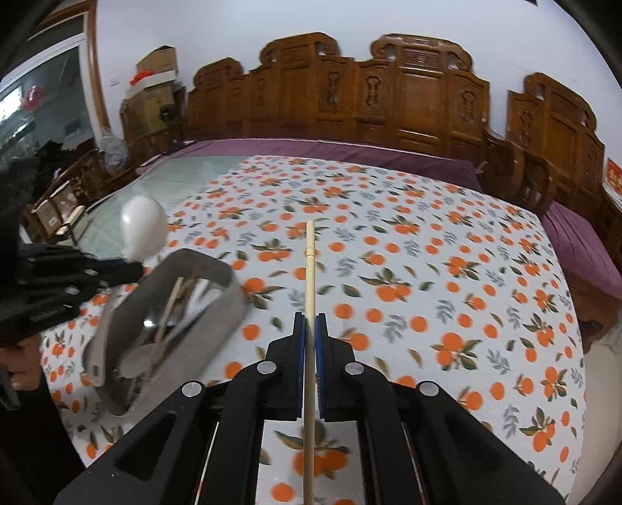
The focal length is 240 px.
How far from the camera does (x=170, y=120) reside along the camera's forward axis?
137.9 cm

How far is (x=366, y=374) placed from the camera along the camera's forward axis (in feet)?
0.246

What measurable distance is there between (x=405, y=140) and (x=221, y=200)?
3.121ft

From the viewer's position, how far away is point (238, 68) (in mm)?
1183

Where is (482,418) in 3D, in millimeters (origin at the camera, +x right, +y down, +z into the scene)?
(169, 153, 149)

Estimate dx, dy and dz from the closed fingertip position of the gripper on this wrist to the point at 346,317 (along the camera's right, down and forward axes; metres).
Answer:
(0.040, 0.024, 0.129)

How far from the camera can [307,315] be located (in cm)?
12.2

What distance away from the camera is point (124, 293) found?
0.304 meters

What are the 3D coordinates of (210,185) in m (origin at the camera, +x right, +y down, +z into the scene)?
(-0.258, -0.200, 0.564)

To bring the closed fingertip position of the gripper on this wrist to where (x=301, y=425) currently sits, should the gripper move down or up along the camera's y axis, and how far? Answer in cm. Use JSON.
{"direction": "down", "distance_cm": 10.8}

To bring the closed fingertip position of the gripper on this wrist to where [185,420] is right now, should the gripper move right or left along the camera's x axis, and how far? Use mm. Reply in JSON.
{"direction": "left", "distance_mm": 37}

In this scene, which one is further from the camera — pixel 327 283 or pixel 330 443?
pixel 327 283

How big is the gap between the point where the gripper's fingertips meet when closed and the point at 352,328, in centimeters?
13.1

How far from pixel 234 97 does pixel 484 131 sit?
4.984ft

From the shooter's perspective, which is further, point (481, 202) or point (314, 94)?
point (314, 94)

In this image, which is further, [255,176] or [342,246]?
[255,176]

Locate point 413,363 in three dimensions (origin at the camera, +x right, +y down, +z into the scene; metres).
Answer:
(0.105, 0.101, 0.210)

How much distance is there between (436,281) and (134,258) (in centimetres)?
33.4

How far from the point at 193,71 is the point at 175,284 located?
6.755ft

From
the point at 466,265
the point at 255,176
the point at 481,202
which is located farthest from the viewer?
the point at 255,176

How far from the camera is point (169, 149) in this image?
5.011ft

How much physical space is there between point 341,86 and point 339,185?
927 mm

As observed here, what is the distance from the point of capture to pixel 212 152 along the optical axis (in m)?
1.244

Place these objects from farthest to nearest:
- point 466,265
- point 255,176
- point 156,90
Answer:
point 156,90
point 255,176
point 466,265

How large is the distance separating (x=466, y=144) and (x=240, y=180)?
3.357 feet

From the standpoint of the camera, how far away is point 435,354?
21.2cm

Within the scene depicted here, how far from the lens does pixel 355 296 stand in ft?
0.913
